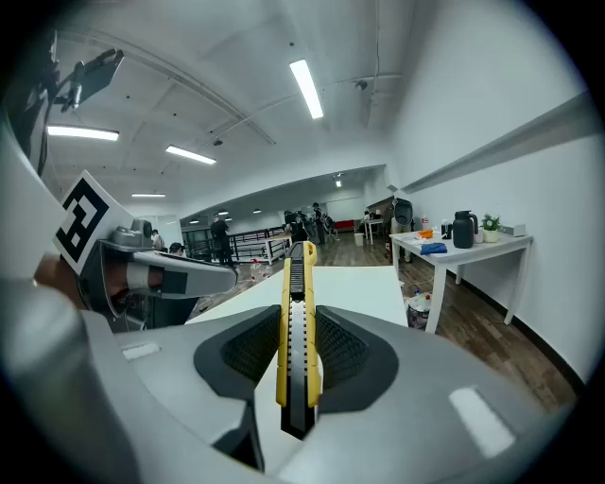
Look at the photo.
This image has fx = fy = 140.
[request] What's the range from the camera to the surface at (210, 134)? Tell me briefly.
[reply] It's 8.2 ft away.
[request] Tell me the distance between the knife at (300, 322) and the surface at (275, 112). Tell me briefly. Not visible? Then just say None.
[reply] Around 12.0 ft, point to point.
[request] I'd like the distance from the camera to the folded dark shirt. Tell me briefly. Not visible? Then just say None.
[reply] None
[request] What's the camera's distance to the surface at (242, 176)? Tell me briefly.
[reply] It's about 12.7 ft away.
